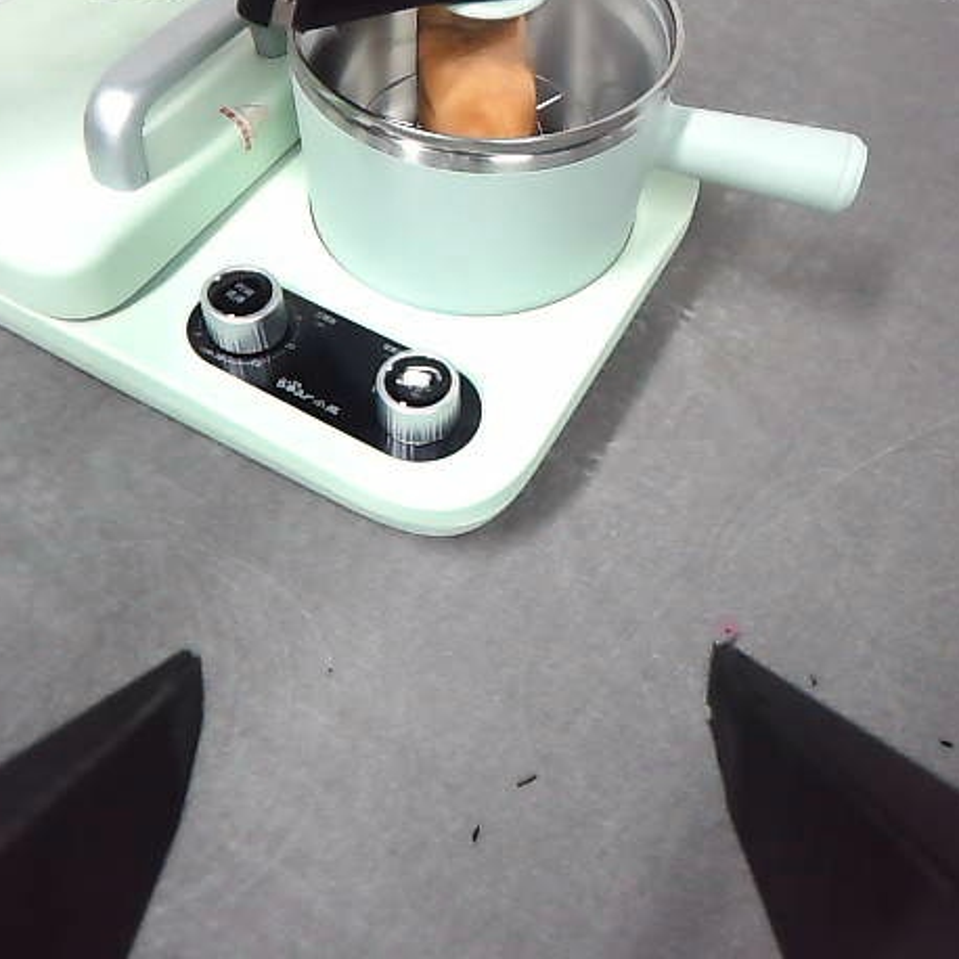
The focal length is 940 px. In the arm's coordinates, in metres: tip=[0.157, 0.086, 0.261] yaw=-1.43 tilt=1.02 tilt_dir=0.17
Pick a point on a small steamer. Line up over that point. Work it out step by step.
Small steamer: at (478, 206)
Going straight down, the gripper lands: below the image
Error right in the image ≈ 0.004 m
Error up in the image ≈ 0.241 m
Image right, in the arm's axes = (cos(yaw), sin(yaw)) = (cos(-1.43), sin(-1.43)) = (0.140, -0.990)
Image up, in the arm's axes = (-sin(yaw), cos(yaw)) = (0.990, 0.140)
Move = error right × image right + error up × image up = 0.004 × (0.140, -0.990) + 0.241 × (0.990, 0.140) = (0.239, 0.030) m
New position = tip + move = (0.157, 0.086) + (0.239, 0.030) = (0.396, 0.116) m
Distance to move = √(0.239² + 0.030²) = 0.241 m
Lined up already (within 0.02 m)? 0.241 ≥ 0.02, so no
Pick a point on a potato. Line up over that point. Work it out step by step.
Potato: at (476, 78)
Going straight down, the gripper lands: below the image
Error right in the image ≈ 0.004 m
Error up in the image ≈ 0.296 m
Image right, in the arm's axes = (cos(yaw), sin(yaw)) = (cos(-1.43), sin(-1.43)) = (0.140, -0.990)
Image up, in the arm's axes = (-sin(yaw), cos(yaw)) = (0.990, 0.140)
Move = error right × image right + error up × image up = 0.004 × (0.140, -0.990) + 0.296 × (0.990, 0.140) = (0.294, 0.037) m
New position = tip + move = (0.157, 0.086) + (0.294, 0.037) = (0.451, 0.123) m
Distance to move = √(0.294² + 0.037²) = 0.296 m
Lined up already (within 0.02 m)? 0.296 ≥ 0.02, so no
